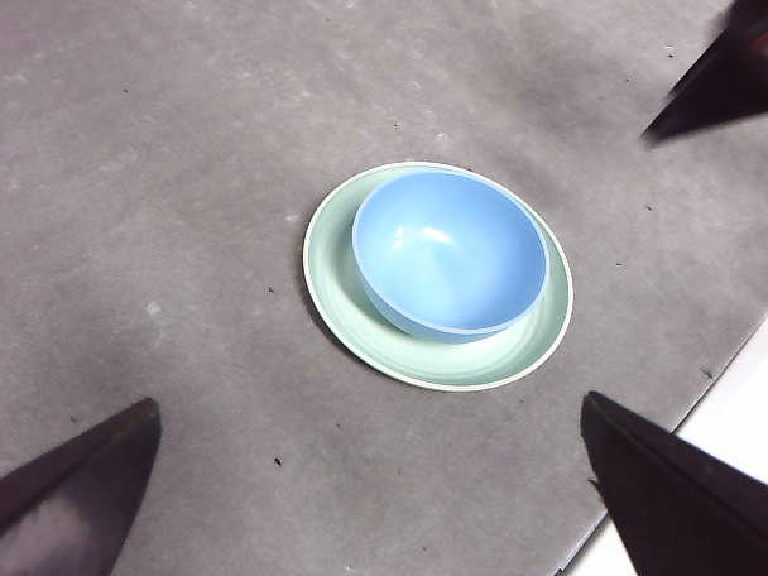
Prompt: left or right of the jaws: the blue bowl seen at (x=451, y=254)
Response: right

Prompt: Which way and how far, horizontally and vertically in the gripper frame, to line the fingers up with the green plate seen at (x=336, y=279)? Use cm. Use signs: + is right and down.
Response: -2.8, 8.0

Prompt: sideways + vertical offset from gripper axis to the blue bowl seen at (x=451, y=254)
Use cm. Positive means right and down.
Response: 6.1, 7.4

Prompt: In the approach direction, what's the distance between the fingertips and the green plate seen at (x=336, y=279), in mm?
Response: 285

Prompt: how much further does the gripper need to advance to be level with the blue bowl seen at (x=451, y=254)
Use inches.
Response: 12.8

